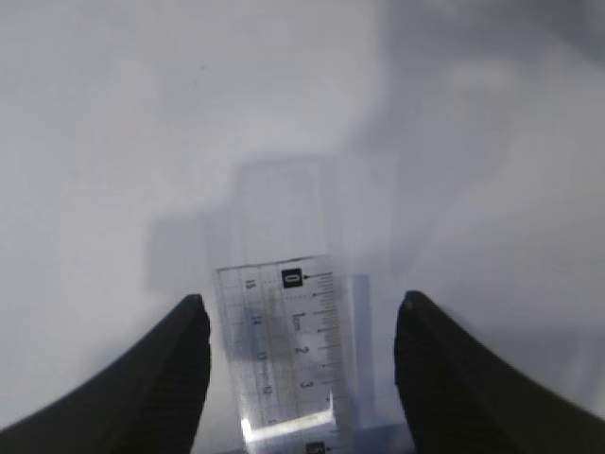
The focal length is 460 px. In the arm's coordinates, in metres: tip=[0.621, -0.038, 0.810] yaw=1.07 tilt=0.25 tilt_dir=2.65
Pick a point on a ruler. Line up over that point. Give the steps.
Ruler: pixel (284, 350)
Going straight down, the gripper lands at: (299, 305)
Offset right in the picture ≈ -0.004 m
Offset up in the picture ≈ -0.013 m
Picture right, in the arm's axes = (cos(yaw), sin(yaw)) = (cos(1.07), sin(1.07)) = (0.480, 0.877)
Picture up, in the arm's axes = (-sin(yaw), cos(yaw)) = (-0.877, 0.480)
Move = offset right * picture right + offset up * picture up = -0.004 * (0.480, 0.877) + (-0.013) * (-0.877, 0.480) = (0.009, -0.010) m
Target = tip + move = (0.621, -0.038) + (0.009, -0.010) = (0.630, -0.048) m
Distance to move = sqrt(0.009^2 + (-0.010)^2) = 0.013 m
Lined up already (within 0.02 m)? 0.013 < 0.02, so yes
